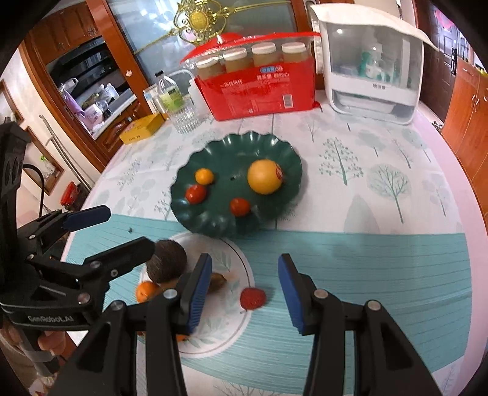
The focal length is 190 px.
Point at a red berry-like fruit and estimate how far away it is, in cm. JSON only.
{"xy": [252, 298], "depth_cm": 19.8}
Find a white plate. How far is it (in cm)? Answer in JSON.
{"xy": [241, 265], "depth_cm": 25.3}
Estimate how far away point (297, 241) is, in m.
0.252
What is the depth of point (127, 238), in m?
0.337
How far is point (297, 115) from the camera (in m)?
0.420
